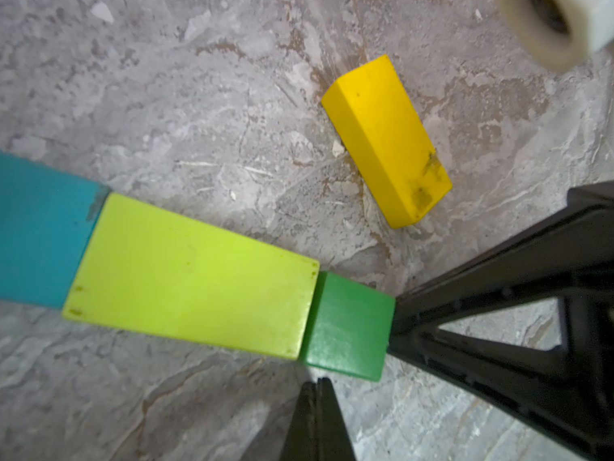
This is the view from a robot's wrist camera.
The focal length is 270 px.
* **camera-to-green cube at (347, 329) distance (millimeters):** 88
* **the yellow brick at (387, 139) distance to camera (millimeters):** 104
* **the surface at (406, 87) camera range (millimeters):** 133
* **the surface at (470, 105) depth value (millimeters):** 152
* **distance from the green cube at (347, 329) to the yellow brick at (387, 139) (millimeters):** 67
* **camera-nearest of the surface at (534, 161) and the surface at (259, 447):** surface at (259, 447)
* **3D dist the surface at (534, 161) to the surface at (444, 173) (millimeters):** 106
